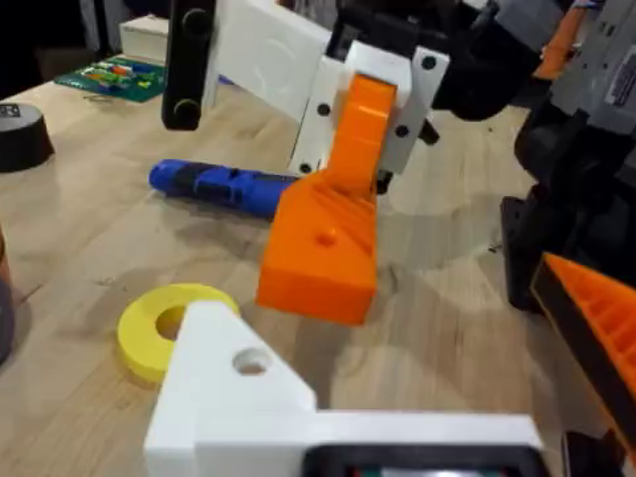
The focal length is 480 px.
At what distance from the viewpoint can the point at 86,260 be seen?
42.4 centimetres

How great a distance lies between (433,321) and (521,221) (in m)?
0.15

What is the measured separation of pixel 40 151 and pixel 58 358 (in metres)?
0.32

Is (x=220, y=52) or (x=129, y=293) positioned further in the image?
(x=129, y=293)

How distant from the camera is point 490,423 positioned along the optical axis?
0.324 ft

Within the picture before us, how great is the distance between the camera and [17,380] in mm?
318

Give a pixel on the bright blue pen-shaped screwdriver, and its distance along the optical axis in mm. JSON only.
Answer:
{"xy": [217, 183], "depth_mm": 495}

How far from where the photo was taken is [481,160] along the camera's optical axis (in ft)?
2.21

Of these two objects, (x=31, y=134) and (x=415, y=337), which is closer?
(x=415, y=337)

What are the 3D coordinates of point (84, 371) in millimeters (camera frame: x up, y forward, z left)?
(-92, 330, 161)

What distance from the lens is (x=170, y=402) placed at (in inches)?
4.58

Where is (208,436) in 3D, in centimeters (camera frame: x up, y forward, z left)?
(-4.2, 10.0, 2.3)

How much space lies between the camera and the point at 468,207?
0.57m

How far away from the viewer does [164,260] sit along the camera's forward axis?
0.43 metres

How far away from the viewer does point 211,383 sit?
12.2cm

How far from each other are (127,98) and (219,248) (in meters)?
0.41

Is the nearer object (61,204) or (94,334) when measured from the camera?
(94,334)

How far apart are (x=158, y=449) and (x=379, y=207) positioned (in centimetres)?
46.9
